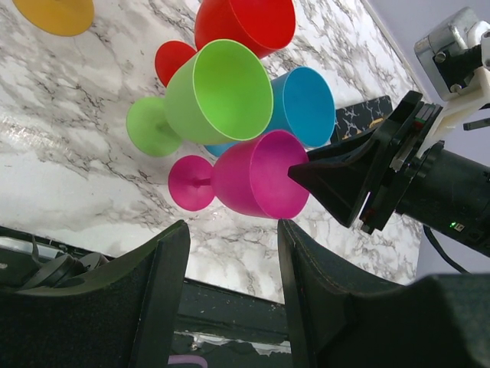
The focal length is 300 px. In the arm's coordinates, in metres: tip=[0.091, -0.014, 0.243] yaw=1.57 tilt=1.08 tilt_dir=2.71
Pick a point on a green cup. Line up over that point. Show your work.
Green cup: at (218, 103)
Going straight down, the gripper lands at: (110, 213)
Gap right in the image ≈ 0.078 m
Gap up in the image ≈ 0.114 m
Image right, in the arm's axes = (cos(yaw), sin(yaw)) = (cos(1.57), sin(1.57)) = (0.001, 1.000)
Image up, in the arm's axes = (-sin(yaw), cos(yaw)) = (-1.000, 0.001)
Move = gap right × image right + gap up × image up = 0.078 × (0.001, 1.000) + 0.114 × (-1.000, 0.001) = (-0.114, 0.078) m
Target = tip + move = (0.091, -0.014) + (-0.114, 0.078) = (-0.023, 0.064) m
Distance to move = √((-0.114)² + 0.078²) = 0.138 m
Lined up before the move (within 0.02 m)? 0.138 ≥ 0.02, so no
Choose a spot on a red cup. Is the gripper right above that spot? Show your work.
Red cup: at (262, 24)
Going straight down, the gripper lands at: (110, 213)
Gap right in the image ≈ 0.111 m
Gap up in the image ≈ 0.196 m
Image right, in the arm's axes = (cos(yaw), sin(yaw)) = (cos(1.57), sin(1.57)) = (0.001, 1.000)
Image up, in the arm's axes = (-sin(yaw), cos(yaw)) = (-1.000, 0.001)
Move = gap right × image right + gap up × image up = 0.111 × (0.001, 1.000) + 0.196 × (-1.000, 0.001) = (-0.196, 0.111) m
Target = tip + move = (0.091, -0.014) + (-0.196, 0.111) = (-0.105, 0.097) m
Distance to move = √((-0.196)² + 0.111²) = 0.225 m
Lined up (within 0.02 m)? 0.225 ≥ 0.02, so no
